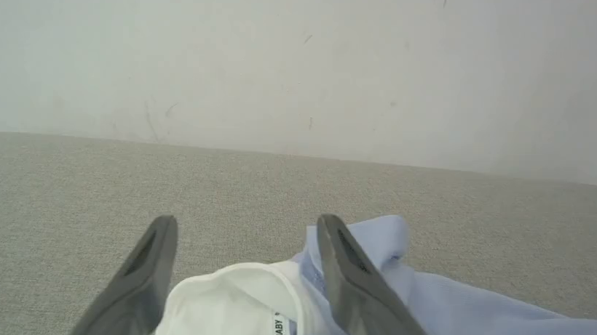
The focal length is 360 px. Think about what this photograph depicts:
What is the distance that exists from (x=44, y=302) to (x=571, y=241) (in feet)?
1.52

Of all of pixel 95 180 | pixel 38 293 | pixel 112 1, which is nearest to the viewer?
pixel 38 293

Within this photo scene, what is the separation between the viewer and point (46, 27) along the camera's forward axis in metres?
0.50

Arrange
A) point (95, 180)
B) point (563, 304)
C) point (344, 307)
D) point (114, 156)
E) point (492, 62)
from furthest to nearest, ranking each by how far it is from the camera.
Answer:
1. point (492, 62)
2. point (114, 156)
3. point (95, 180)
4. point (563, 304)
5. point (344, 307)

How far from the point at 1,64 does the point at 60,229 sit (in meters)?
0.44

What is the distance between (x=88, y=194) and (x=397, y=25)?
474 millimetres

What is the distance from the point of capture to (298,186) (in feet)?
1.28

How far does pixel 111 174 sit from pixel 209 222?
0.434 ft

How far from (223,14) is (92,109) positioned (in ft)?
0.91

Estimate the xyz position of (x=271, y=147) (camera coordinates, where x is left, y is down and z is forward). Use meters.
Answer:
(0.050, -0.036, 0.640)

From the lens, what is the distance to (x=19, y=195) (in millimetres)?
299

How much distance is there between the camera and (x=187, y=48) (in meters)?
0.54

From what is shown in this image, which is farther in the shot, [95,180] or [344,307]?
[95,180]

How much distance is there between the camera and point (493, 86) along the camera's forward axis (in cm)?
61.0

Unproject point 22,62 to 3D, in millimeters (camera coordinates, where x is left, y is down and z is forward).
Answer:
(439, -168, 525)

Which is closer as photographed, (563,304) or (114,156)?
(563,304)

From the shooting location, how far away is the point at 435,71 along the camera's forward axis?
1.934 ft

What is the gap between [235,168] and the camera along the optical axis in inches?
16.13

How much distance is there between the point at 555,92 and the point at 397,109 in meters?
0.26

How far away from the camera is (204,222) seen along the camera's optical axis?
1.001 feet

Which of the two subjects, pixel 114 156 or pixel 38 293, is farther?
pixel 114 156

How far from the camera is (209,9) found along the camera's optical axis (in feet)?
1.68

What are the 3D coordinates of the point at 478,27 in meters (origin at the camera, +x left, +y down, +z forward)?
(-0.265, -0.207, 0.558)
